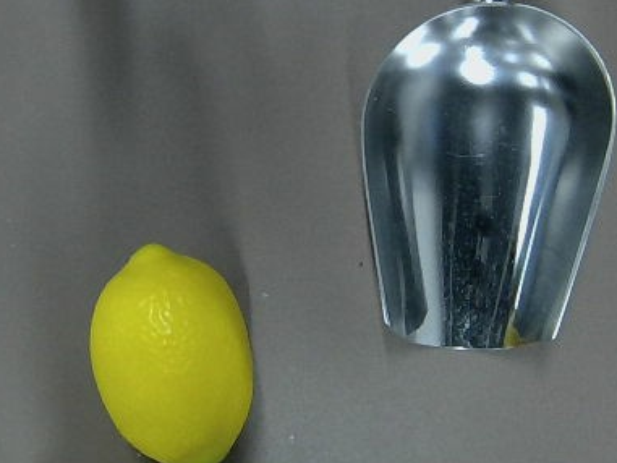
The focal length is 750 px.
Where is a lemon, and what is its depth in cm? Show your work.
Location: (172, 360)
Endpoints: (91, 359), (251, 359)
Size in the image = 251 − 91 = 160 px
Actual size ≈ 6.5 cm
Depth = focal length × actual size ÷ size in the image = 750 × 6.5 ÷ 160 = 30.5 cm
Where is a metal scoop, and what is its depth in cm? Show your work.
Location: (489, 120)
Endpoints: (387, 56), (599, 56)
Size in the image = 599 − 387 = 212 px
Actual size ≈ 8.0 cm
Depth = focal length × actual size ÷ size in the image = 750 × 8.0 ÷ 212 = 28.3 cm
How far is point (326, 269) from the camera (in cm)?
34.3
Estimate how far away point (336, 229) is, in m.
0.343
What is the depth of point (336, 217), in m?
0.343
